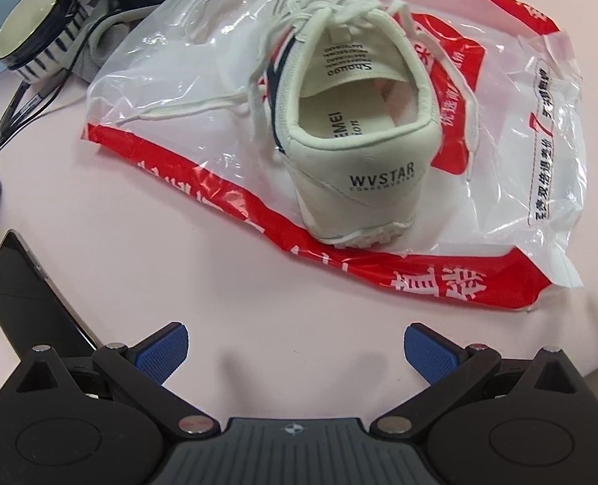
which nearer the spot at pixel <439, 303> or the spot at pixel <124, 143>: The spot at pixel <439, 303>.
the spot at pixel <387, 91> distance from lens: 7.4 inches.
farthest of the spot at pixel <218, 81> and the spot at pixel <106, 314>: The spot at pixel <218, 81>.
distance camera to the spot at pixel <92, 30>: 8.6 inches.
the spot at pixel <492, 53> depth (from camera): 8.8 inches.
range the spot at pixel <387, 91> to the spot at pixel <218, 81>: 5.0 inches.
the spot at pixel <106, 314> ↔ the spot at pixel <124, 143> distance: 4.7 inches.
